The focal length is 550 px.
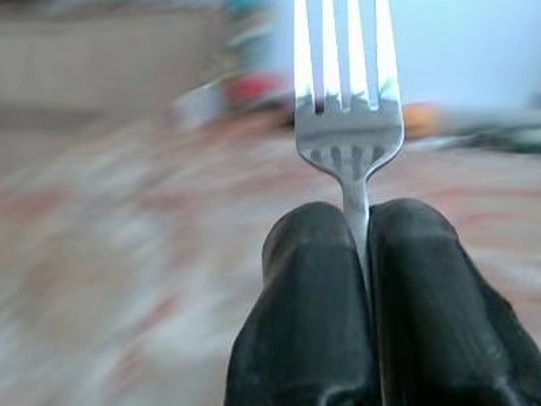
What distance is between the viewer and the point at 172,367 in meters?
0.315

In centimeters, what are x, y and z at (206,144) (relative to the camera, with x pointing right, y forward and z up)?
(-9.7, 80.7, 8.6)

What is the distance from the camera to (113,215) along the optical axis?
521mm

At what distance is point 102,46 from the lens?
0.911m

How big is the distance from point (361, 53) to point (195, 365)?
238mm

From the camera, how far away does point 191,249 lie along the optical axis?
17.96 inches

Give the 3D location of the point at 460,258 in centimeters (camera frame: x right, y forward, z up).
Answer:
(2.6, 7.4, -0.8)

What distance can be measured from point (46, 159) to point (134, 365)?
519 millimetres

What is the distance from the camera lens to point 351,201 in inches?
4.13

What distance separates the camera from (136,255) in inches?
17.51

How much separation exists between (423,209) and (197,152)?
70.9 centimetres

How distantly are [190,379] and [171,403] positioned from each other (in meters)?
0.021

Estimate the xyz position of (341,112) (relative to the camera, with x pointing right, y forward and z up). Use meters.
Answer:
(0.015, 0.119, 0.020)

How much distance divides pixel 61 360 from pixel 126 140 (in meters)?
0.532

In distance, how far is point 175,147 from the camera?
0.800 m

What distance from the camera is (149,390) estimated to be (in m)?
0.296

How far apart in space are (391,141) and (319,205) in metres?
0.029

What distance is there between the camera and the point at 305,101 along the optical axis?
121 mm
